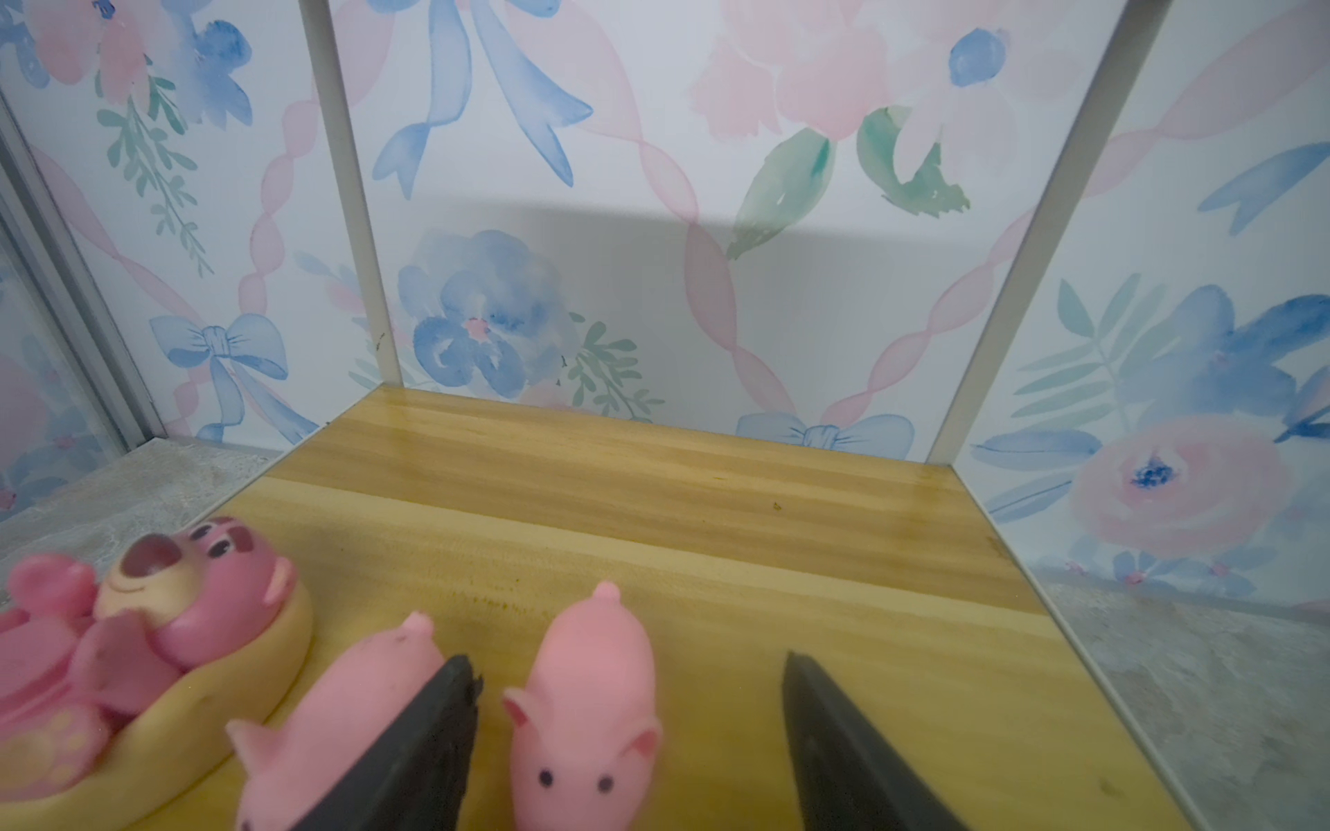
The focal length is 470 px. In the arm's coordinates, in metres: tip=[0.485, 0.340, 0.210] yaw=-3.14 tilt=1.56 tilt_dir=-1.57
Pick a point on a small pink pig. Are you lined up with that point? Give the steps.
Small pink pig: at (587, 713)
Spot straight below the gripper: (637, 702)
Gap right in the picture ≈ -0.011 m
Gap up in the picture ≈ -0.003 m
Picture right, in the arm's axes = (cos(yaw), sin(yaw)) = (cos(-3.14), sin(-3.14)) = (-1.000, -0.002)
Picture up, in the arm's axes = (-sin(yaw), cos(yaw)) = (0.002, -1.000)
Move = gap right · picture right + gap up · picture up = -0.011 · (-1.000, -0.002) + (-0.003) · (0.002, -1.000) = (0.011, 0.003) m
Target = tip + move = (0.485, 0.340) + (0.011, 0.003) = (0.496, 0.343) m
Distance to move = √(0.011² + 0.003²) = 0.011 m
Lined up (within 0.02 m)? 0.011 < 0.02, so yes
